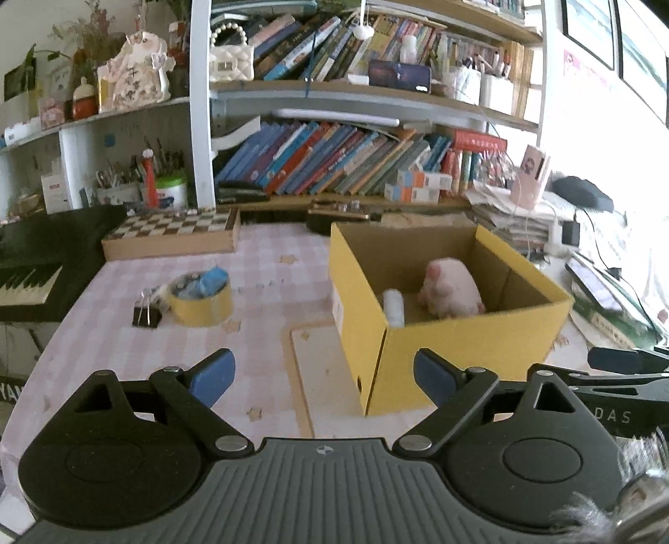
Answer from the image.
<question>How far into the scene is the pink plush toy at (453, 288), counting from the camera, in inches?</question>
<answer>15.0 inches</answer>
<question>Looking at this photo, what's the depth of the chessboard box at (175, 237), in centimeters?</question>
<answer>54.0 centimeters</answer>
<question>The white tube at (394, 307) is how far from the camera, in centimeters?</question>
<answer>39.0 centimeters</answer>
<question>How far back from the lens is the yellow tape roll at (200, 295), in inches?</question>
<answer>15.1 inches</answer>
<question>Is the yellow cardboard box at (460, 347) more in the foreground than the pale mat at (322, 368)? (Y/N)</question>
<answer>Y</answer>
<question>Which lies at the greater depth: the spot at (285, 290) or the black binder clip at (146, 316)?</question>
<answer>the spot at (285, 290)</answer>
